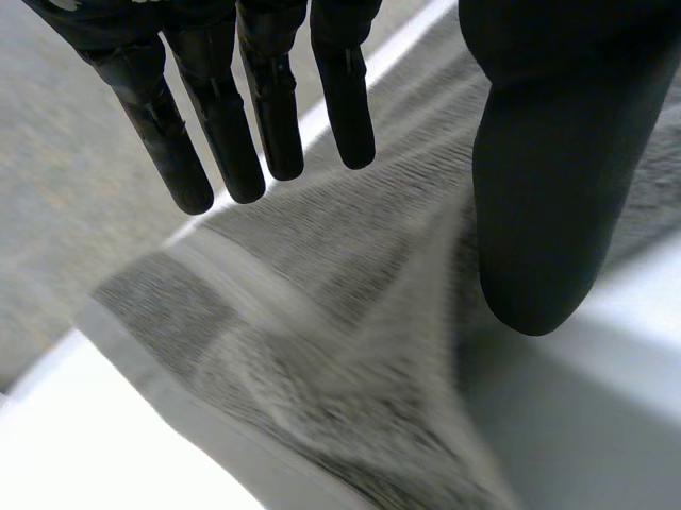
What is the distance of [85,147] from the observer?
0.588m

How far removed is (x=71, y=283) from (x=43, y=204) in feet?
0.392

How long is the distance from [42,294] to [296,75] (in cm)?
51.9

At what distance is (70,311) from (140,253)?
0.432 ft

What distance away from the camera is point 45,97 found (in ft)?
1.819

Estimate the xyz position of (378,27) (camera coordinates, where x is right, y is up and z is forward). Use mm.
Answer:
(66, 420, 751)

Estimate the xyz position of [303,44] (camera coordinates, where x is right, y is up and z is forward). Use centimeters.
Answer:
(-6.3, 35.8, 69.2)

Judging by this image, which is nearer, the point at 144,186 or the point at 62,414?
the point at 62,414

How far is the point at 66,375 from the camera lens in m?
0.560

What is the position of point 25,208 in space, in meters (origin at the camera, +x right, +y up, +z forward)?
(-0.437, 0.069, 0.571)

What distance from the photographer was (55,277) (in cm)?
60.5

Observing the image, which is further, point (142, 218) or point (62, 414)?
point (142, 218)

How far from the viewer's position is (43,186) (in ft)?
1.885

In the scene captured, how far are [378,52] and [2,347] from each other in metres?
0.762

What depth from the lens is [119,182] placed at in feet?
2.025

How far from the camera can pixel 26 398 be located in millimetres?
562

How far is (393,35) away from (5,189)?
26.19 inches

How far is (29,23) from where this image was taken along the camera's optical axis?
1.741ft

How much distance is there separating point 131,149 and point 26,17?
0.191 m

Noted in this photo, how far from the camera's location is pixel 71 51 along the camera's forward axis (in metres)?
0.557
